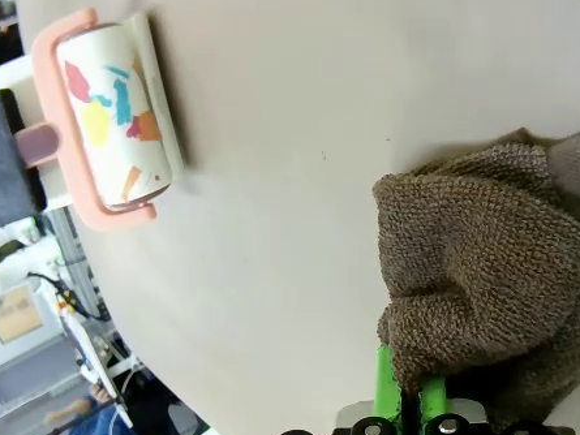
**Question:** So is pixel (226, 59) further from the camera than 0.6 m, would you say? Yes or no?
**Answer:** no

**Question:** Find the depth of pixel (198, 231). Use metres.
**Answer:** 0.326 m

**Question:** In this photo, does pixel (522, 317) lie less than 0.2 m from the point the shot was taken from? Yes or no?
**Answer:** yes

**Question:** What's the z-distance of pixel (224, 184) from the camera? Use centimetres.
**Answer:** 27.1 cm

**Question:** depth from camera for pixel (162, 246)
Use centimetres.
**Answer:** 39.8 cm

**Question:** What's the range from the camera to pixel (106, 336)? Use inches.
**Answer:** 82.1 in

